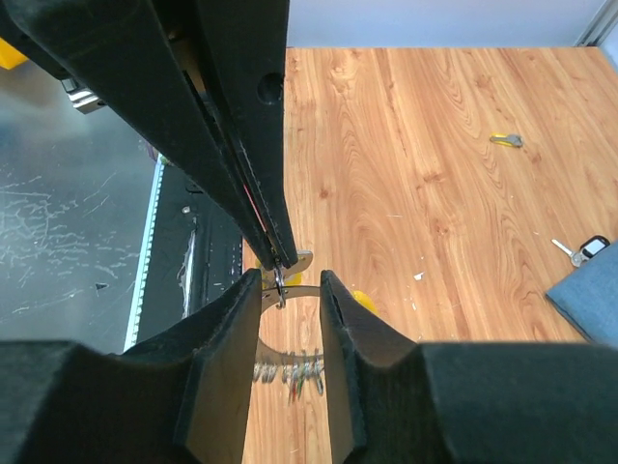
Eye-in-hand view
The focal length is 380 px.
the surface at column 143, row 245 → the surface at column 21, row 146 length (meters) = 0.27
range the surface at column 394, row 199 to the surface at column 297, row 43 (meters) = 0.43
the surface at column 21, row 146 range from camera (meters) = 0.57
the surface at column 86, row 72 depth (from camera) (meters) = 0.07
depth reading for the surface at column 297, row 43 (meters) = 0.77
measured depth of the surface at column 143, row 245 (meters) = 0.49
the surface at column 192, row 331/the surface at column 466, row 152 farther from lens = surface at column 466, row 152
